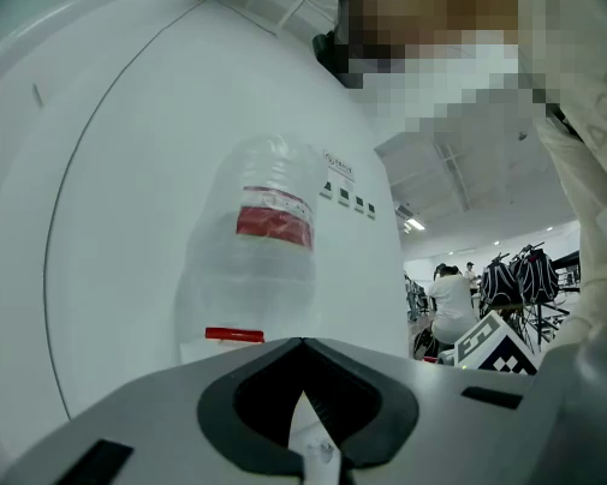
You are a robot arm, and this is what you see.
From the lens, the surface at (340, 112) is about 46.8 inches away.
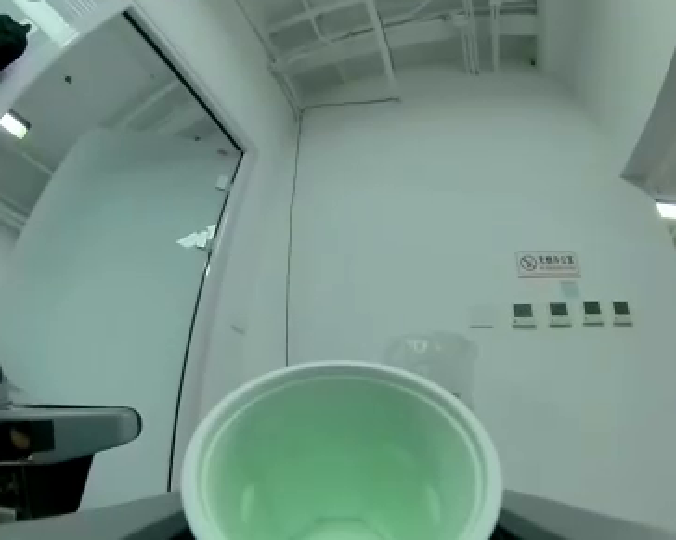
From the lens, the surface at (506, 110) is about 61.5 inches away.
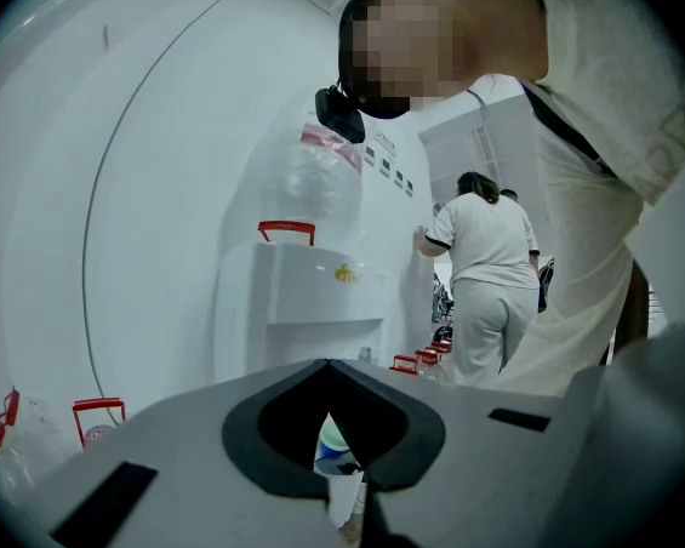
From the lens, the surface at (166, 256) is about 11.7 inches away.
